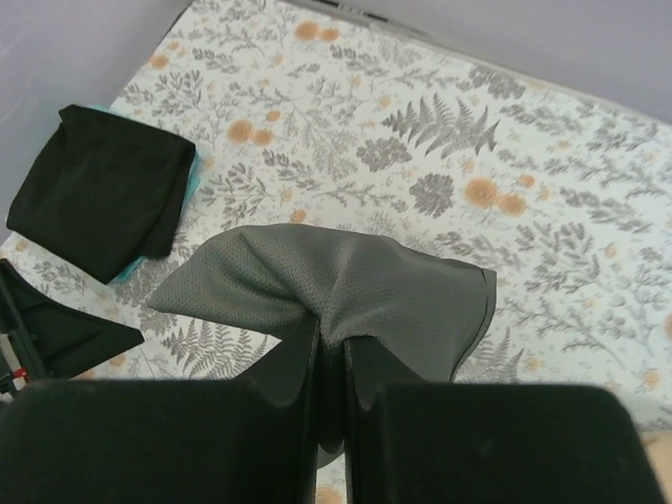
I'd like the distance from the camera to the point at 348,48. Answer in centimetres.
62.9 centimetres
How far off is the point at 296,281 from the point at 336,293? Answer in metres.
0.015 metres
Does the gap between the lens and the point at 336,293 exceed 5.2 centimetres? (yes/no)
yes
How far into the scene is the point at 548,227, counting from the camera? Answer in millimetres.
493 millimetres
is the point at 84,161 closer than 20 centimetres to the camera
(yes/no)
no
